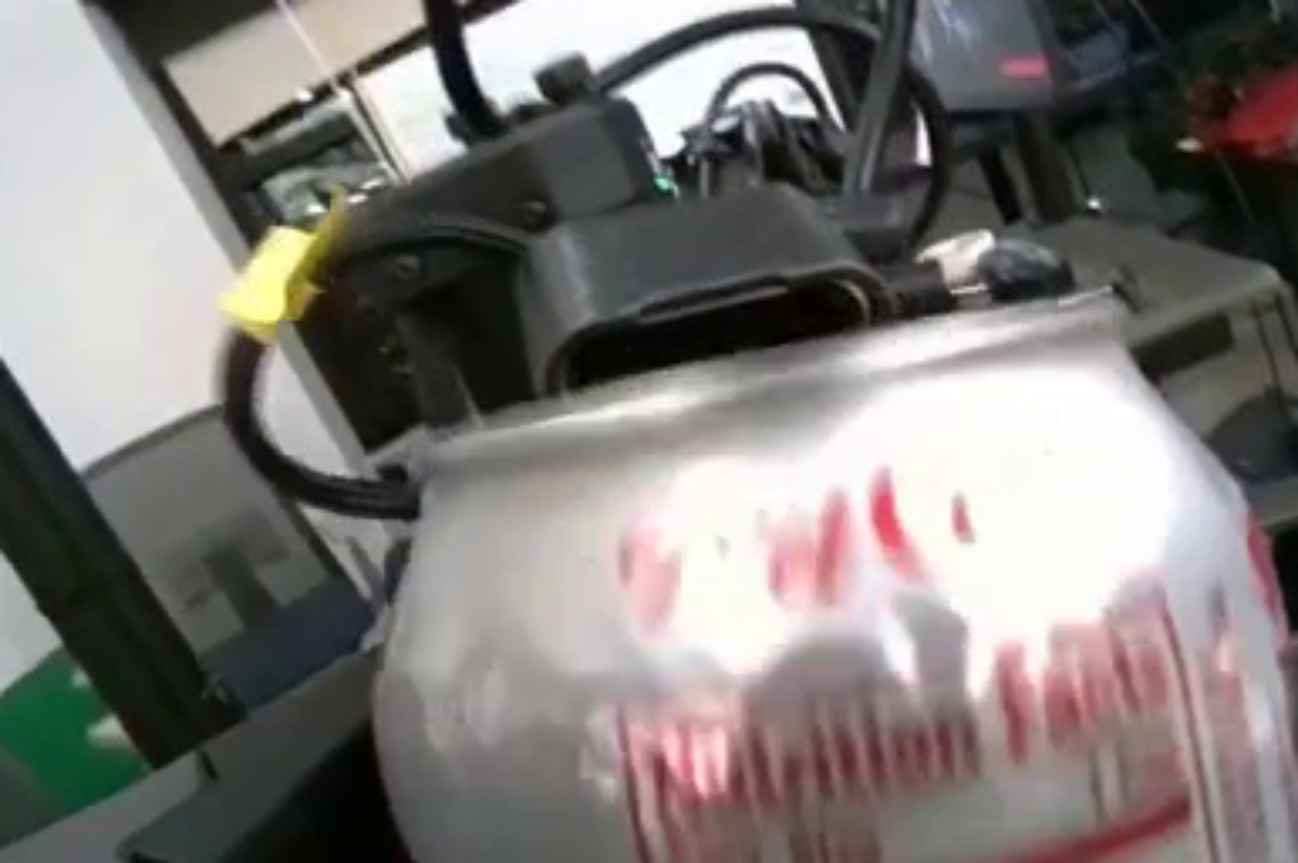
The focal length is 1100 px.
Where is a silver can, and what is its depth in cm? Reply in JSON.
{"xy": [837, 699], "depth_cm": 6.1}
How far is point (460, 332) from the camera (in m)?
0.223
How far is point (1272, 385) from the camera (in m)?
2.473
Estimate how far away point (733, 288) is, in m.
0.155
